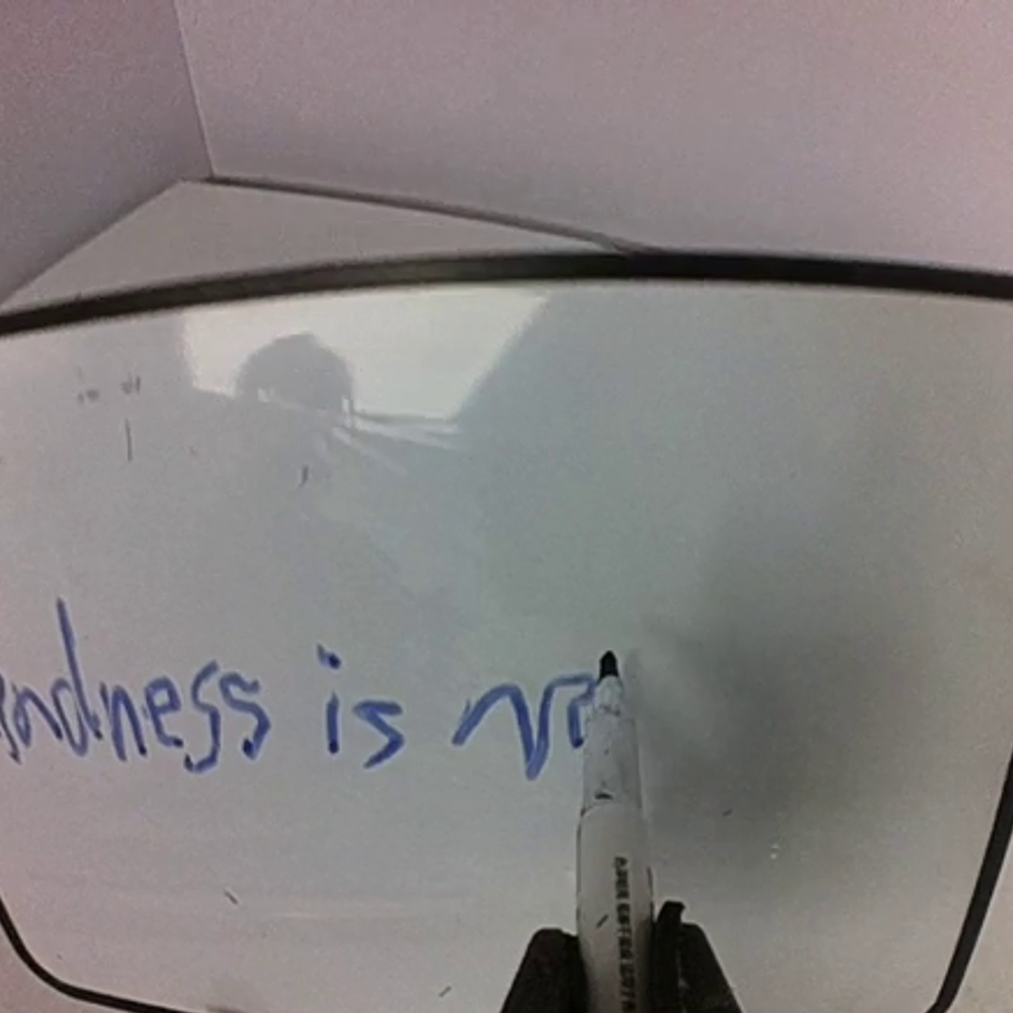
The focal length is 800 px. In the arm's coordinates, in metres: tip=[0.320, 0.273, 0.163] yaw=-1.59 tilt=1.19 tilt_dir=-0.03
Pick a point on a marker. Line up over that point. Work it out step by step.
Marker: at (600, 814)
Spot straight below the gripper: (630, 963)
Gap right in the image ≈ -0.004 m
Gap up in the image ≈ 0.020 m
Image right, in the arm's axes = (cos(yaw), sin(yaw)) = (cos(-1.59), sin(-1.59)) = (-0.019, -1.000)
Image up, in the arm's axes = (-sin(yaw), cos(yaw)) = (1.000, -0.019)
Move = gap right × image right + gap up × image up = -0.004 × (-0.019, -1.000) + 0.020 × (1.000, -0.019) = (0.020, 0.004) m
Goal = tip + move = (0.320, 0.273) + (0.020, 0.004) = (0.340, 0.277) m
Distance to move = √(0.020² + 0.004²) = 0.02040 m
Lined up to begin with (within 0.02 m)? 0.02040 ≥ 0.02, so no
